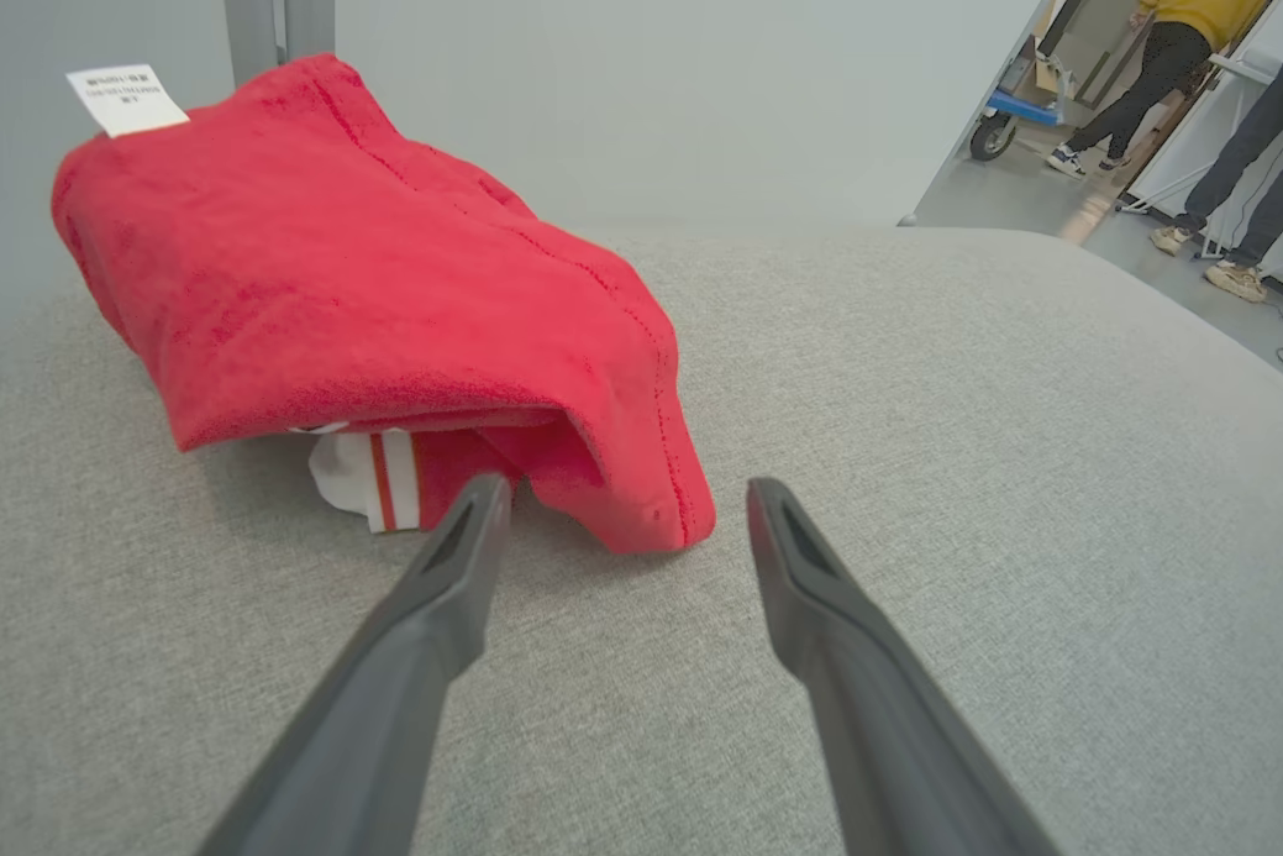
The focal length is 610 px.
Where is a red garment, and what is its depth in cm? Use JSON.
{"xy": [335, 282], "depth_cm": 15.0}
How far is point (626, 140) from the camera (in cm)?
68.0
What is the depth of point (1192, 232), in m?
2.53
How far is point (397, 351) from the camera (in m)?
0.14
